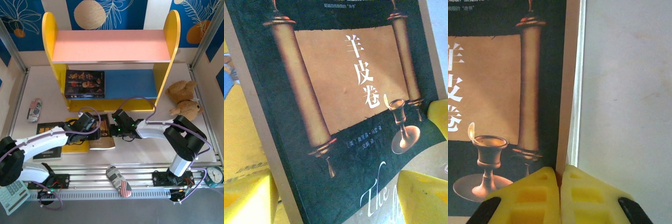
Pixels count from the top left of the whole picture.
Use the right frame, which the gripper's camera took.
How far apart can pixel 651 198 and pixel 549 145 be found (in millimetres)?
51

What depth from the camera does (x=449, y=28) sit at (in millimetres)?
90

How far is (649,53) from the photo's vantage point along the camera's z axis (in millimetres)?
80

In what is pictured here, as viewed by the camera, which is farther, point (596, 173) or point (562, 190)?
point (596, 173)

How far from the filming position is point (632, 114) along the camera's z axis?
0.084 meters

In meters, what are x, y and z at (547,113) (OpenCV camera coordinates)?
(-0.006, 0.001, 0.085)

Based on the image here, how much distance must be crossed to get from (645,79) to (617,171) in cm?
4.4

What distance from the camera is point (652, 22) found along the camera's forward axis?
7.9 centimetres

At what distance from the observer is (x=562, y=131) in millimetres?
79

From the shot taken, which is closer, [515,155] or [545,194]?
[545,194]

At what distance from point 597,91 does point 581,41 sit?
0.091ft

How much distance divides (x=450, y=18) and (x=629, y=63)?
90 millimetres

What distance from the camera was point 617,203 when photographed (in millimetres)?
61

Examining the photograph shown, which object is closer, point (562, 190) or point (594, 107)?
point (562, 190)

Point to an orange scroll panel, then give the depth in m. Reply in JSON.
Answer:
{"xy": [478, 93], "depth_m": 0.090}

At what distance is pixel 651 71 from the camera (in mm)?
80

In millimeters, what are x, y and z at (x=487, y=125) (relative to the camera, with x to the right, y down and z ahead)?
(-36, 7, 91)

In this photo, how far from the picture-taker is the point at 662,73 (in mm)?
78
